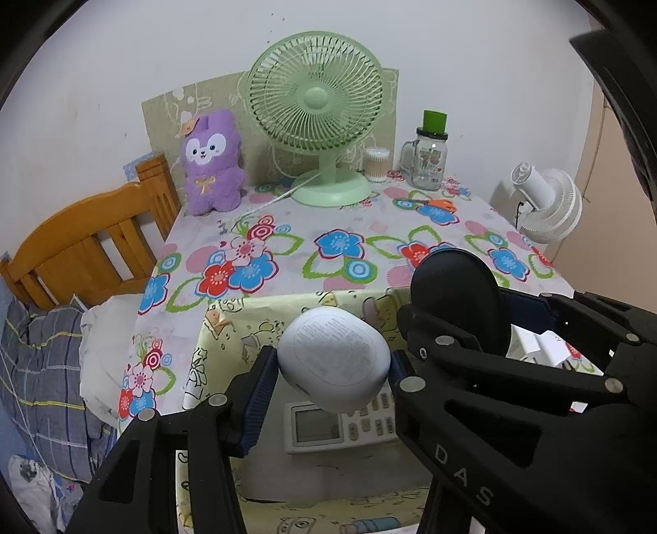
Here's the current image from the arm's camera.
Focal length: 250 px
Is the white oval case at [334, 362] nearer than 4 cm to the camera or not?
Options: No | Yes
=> No
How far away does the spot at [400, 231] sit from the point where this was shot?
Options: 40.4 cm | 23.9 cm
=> 40.4 cm
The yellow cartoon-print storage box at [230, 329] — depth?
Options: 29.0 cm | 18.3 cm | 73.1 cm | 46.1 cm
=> 18.3 cm
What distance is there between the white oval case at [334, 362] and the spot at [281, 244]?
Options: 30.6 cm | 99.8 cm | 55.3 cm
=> 30.6 cm
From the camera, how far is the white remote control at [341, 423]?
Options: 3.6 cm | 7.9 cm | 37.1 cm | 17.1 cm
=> 17.1 cm
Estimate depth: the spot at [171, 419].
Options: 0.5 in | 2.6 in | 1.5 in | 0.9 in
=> 2.6 in
